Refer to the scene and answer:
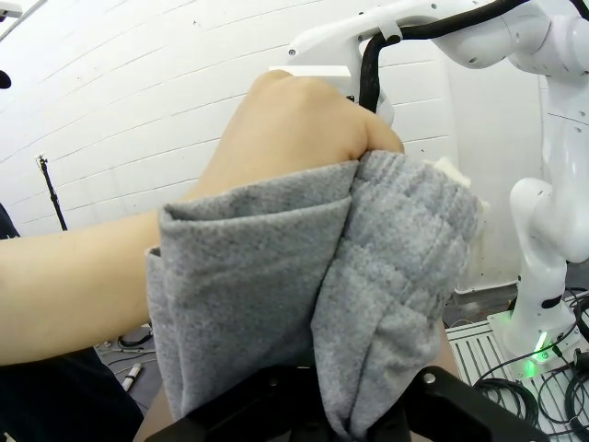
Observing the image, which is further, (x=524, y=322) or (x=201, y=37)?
(x=201, y=37)

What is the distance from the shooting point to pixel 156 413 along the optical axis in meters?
0.538

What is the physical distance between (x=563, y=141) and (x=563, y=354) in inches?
19.73

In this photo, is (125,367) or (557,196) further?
(125,367)

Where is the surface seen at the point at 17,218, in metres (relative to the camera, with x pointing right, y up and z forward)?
(-2.391, 0.058, 2.179)

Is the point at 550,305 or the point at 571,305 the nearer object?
the point at 550,305

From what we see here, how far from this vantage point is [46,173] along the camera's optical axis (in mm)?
1505

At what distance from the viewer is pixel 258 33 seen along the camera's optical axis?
61.03 inches

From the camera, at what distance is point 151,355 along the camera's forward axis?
6.584 feet

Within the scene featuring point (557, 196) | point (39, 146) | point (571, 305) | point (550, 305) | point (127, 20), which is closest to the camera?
point (557, 196)

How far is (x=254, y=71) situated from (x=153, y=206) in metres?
1.021

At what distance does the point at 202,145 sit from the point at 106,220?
3.051 ft

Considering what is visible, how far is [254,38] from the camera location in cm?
156.2

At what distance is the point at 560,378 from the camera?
1.724 ft

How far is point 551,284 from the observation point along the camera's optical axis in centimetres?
53.8

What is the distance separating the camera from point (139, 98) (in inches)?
67.97

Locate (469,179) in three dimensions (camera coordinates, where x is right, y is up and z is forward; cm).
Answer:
(99.4, 26.1, 168.8)

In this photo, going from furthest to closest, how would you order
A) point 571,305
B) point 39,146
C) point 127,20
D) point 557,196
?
1. point 39,146
2. point 127,20
3. point 571,305
4. point 557,196

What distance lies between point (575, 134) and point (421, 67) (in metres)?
1.357

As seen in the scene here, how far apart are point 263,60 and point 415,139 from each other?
0.915m

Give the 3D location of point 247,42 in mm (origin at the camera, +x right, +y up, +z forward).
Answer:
(-246, 967, 1573)

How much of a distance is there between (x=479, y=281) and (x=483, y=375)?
155.1 cm

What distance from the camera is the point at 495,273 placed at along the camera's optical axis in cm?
188.6
